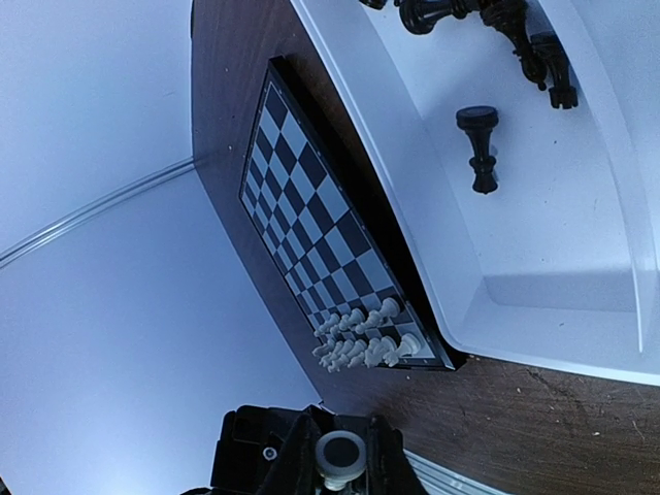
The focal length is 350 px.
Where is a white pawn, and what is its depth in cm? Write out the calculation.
Location: (410, 345)
Endpoints: (389, 365), (416, 338)
Size in pixels = √((416 - 389)² + (365 - 338)²) = 38 px
Real size ≈ 2.9 cm
Distance = focal length · real size / size in pixels = 350 · 2.9 / 38 = 26.7 cm
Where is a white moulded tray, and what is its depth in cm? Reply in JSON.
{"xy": [539, 268], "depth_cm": 15.1}
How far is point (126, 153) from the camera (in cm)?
66.0
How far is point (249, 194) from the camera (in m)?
0.46
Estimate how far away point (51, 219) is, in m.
0.67
